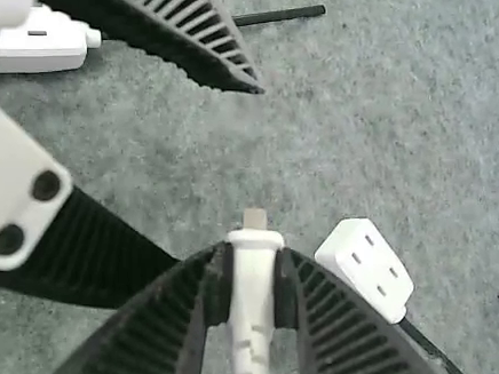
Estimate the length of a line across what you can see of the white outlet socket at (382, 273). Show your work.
Actual span: about 5.1 cm
Opposite edges: (332, 232), (410, 296)
Apparent span = sqrt((410 - 332)^2 + (296 - 232)^2) = 101 px
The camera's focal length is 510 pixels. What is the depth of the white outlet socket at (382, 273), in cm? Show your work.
Depth = focal length * actual span / apparent span = 510 * 5.1 / 101 = 25.8 cm
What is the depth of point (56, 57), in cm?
20.9
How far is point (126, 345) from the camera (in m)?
0.09
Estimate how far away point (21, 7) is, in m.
0.08
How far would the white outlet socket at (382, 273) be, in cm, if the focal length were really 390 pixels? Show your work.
Depth = focal length * actual span / apparent span = 390 * 5.1 / 101 = 19.7 cm
